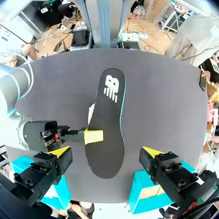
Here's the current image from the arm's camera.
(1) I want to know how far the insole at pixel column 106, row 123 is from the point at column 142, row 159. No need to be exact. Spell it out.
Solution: Eleven centimetres
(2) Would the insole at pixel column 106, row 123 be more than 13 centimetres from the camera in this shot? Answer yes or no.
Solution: Yes
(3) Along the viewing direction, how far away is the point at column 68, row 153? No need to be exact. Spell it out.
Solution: Nine centimetres
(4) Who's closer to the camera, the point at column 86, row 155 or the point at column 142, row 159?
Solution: The point at column 142, row 159
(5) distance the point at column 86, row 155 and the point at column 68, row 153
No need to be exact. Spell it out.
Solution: Twelve centimetres
